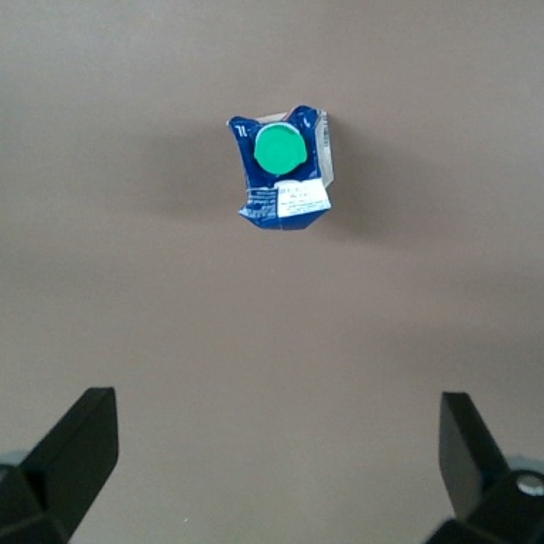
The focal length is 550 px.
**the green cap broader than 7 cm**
No.

